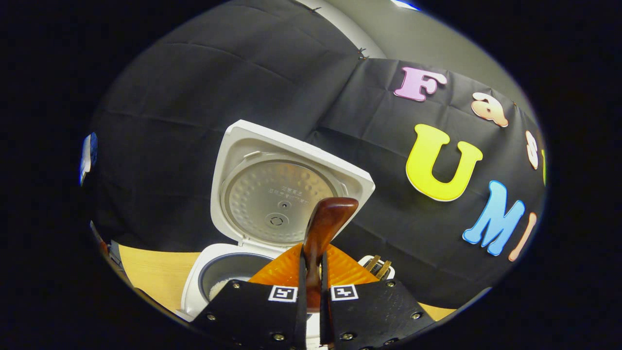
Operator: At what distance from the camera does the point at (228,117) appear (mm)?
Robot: ~543 millimetres.
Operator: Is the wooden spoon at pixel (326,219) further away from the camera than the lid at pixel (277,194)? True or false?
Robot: False.
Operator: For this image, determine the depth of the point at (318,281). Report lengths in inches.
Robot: ~3.2 inches.
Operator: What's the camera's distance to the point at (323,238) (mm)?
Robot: ~97 millimetres.
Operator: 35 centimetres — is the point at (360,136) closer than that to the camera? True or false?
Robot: False.
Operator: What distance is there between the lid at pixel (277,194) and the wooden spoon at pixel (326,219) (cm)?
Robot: ~14.3 centimetres.
